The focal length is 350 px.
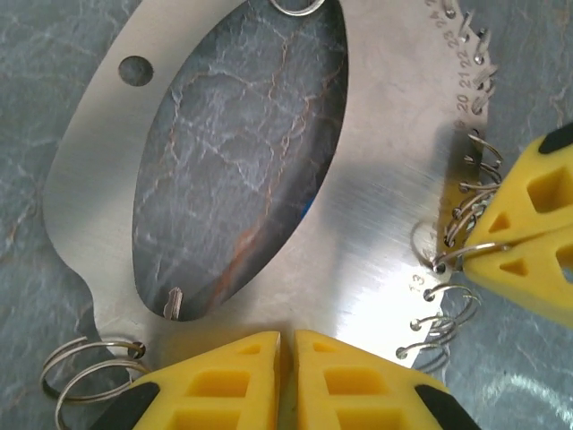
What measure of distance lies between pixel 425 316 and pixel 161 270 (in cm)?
8.4

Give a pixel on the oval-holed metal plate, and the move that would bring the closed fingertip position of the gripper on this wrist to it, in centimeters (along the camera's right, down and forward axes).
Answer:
(386, 180), offset (3.4, -4.6, 2.4)

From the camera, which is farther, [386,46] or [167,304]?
[386,46]

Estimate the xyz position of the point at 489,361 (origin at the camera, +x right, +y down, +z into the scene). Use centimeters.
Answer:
(7.8, 5.5, 13.1)

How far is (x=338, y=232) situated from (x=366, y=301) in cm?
2.3

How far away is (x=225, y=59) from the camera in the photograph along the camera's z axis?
0.116 m

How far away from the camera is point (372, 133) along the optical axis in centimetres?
11.9

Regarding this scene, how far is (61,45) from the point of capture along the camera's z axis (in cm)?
10.1

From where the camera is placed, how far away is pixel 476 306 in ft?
0.436

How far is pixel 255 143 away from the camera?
0.378 feet

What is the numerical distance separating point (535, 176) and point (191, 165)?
0.098 metres

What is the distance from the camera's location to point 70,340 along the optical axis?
92mm

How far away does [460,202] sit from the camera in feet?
0.391

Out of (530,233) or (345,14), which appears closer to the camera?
(530,233)

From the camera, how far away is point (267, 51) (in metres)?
0.121

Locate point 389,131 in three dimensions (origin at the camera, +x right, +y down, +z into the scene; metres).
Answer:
(0.037, -0.029, 0.120)

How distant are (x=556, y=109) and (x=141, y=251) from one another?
188 millimetres
